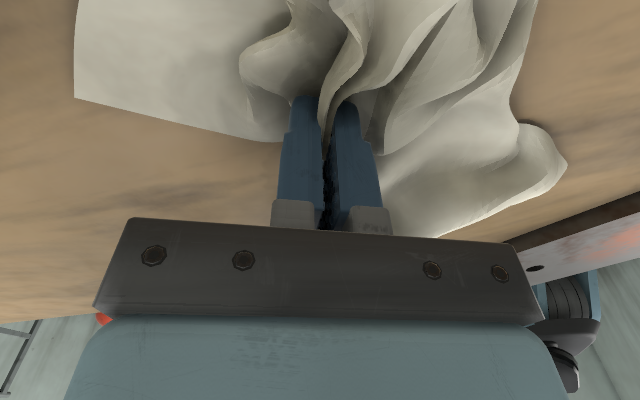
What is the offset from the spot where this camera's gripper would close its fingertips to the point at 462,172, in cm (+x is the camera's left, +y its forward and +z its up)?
(-7.0, 1.5, -1.5)

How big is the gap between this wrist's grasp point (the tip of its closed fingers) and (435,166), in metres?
0.062

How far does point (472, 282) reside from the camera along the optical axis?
69mm

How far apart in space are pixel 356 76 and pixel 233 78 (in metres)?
0.047

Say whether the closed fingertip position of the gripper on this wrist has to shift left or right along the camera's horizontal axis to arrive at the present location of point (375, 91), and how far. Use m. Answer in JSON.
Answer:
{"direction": "right", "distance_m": 0.021}

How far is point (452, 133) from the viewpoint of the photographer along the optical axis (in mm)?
134

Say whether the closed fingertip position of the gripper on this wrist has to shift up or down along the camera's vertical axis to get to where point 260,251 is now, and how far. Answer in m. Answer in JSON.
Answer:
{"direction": "down", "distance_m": 0.040}

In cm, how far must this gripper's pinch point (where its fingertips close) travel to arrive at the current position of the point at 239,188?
6.3

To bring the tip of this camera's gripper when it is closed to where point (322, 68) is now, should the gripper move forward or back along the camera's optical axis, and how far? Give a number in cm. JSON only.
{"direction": "back", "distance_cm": 2.8}

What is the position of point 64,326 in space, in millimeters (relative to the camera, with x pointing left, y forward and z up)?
(2411, 2777, -1194)

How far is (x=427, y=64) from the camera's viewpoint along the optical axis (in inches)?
3.27

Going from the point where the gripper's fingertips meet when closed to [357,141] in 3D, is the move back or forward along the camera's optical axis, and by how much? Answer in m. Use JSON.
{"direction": "back", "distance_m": 0.028}

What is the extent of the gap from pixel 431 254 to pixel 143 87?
4.57 inches

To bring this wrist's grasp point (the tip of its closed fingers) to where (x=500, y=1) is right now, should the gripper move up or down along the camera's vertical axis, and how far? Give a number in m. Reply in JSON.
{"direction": "up", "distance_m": 0.026}

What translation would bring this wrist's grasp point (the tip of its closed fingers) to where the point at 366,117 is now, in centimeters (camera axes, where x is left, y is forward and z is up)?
(-2.0, -0.9, 0.5)

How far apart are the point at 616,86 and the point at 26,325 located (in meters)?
3.702

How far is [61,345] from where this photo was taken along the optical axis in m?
2.726

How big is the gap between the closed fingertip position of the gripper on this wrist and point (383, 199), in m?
0.053

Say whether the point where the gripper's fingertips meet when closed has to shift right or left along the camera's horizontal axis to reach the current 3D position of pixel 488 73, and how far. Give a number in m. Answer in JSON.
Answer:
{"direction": "right", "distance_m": 0.054}

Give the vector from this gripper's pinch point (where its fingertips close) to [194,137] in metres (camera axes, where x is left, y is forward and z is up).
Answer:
(0.057, 0.007, 0.000)
